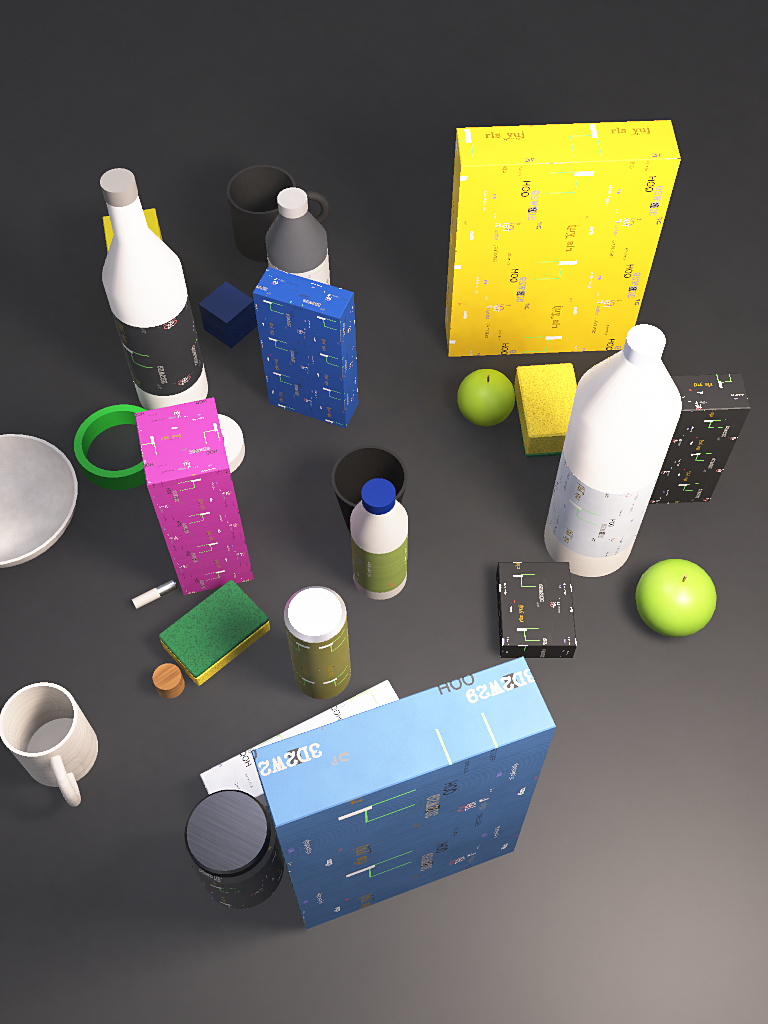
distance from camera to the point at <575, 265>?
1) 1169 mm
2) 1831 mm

1)

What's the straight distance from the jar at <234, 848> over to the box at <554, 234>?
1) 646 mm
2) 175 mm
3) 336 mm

1)

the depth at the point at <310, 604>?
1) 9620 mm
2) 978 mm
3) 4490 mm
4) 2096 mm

2)

